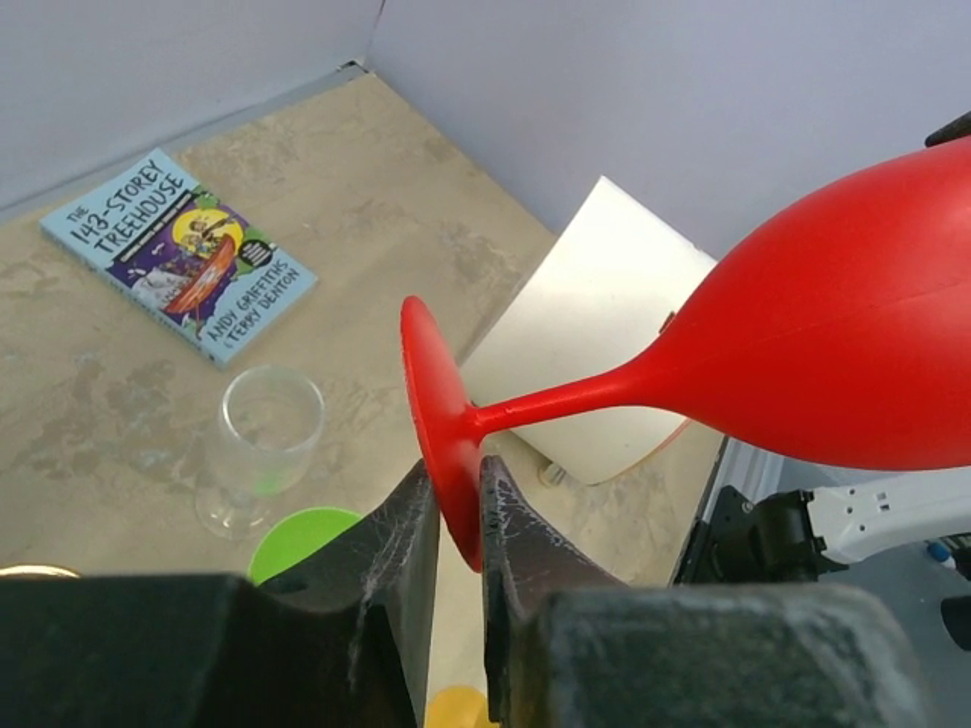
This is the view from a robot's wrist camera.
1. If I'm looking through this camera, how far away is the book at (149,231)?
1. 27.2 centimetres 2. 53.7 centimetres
2
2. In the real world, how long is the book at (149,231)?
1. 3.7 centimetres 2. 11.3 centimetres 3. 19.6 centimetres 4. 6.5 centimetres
3
